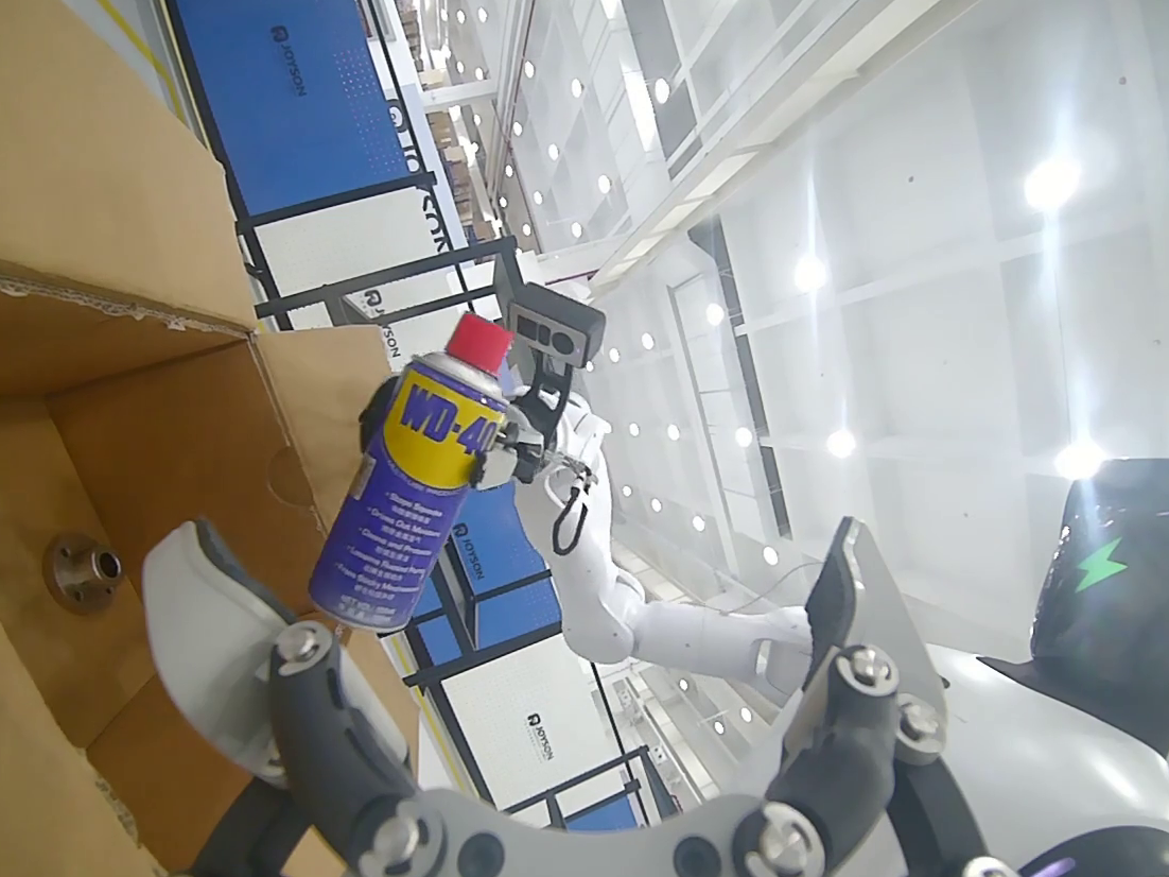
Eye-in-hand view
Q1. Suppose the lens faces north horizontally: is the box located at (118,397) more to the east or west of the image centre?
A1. West.

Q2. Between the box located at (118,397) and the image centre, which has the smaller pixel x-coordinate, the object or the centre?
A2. The object.

